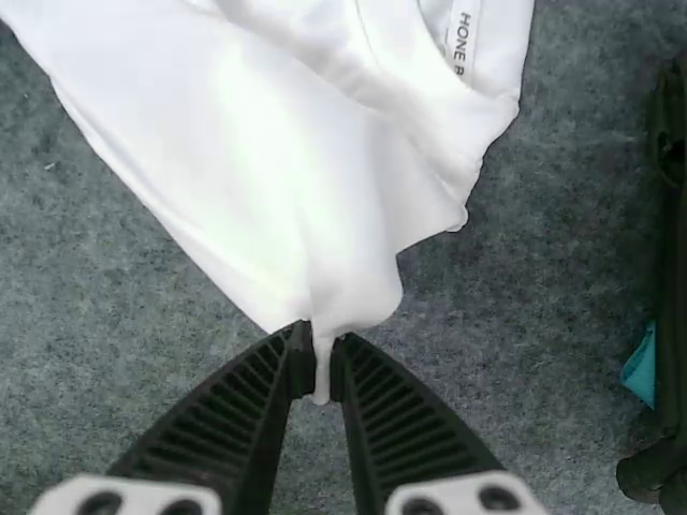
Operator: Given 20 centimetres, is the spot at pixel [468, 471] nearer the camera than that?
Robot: yes
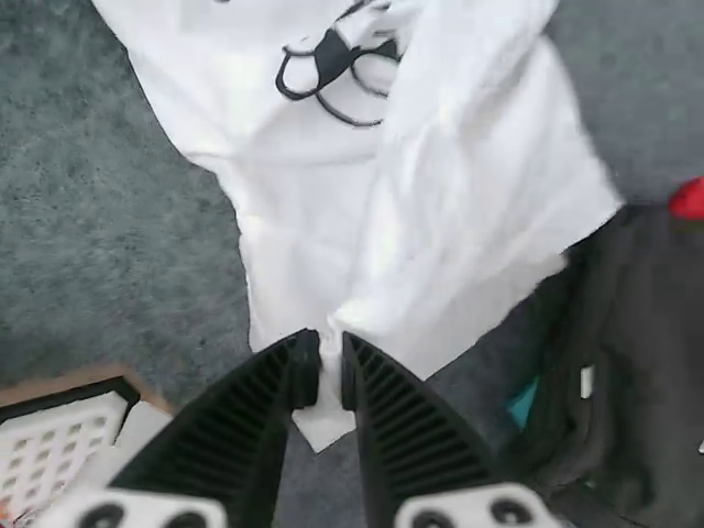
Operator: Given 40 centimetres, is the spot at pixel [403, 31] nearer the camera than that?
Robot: yes
